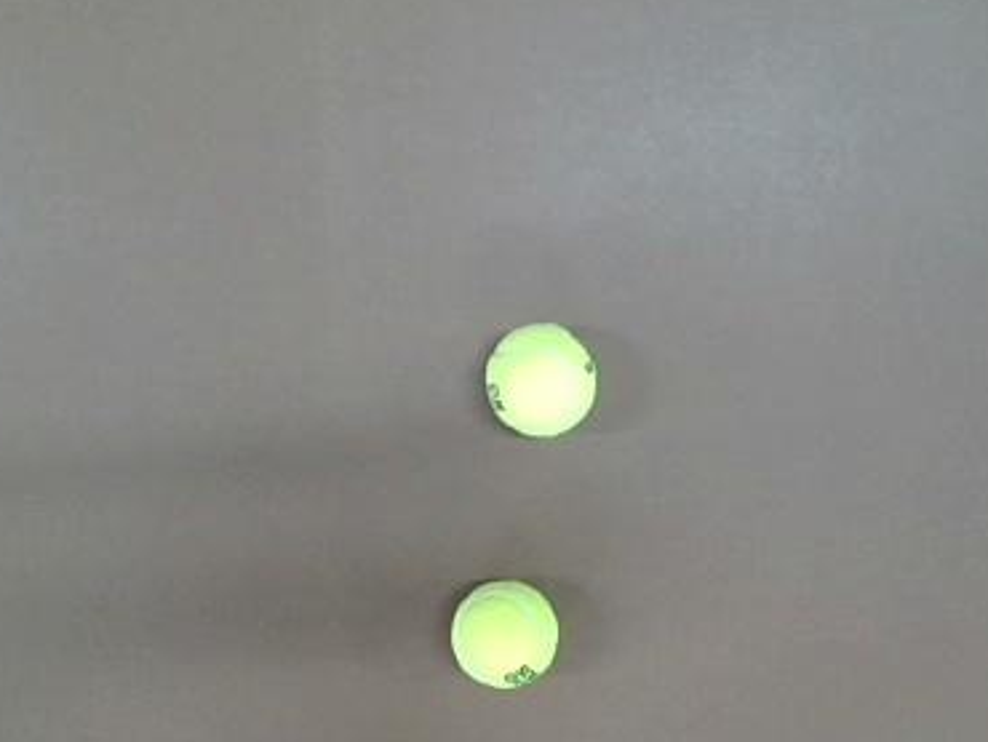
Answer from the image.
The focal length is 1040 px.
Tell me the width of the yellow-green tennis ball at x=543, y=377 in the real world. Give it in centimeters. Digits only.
6.5
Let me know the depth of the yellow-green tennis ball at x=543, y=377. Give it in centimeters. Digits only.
60.2
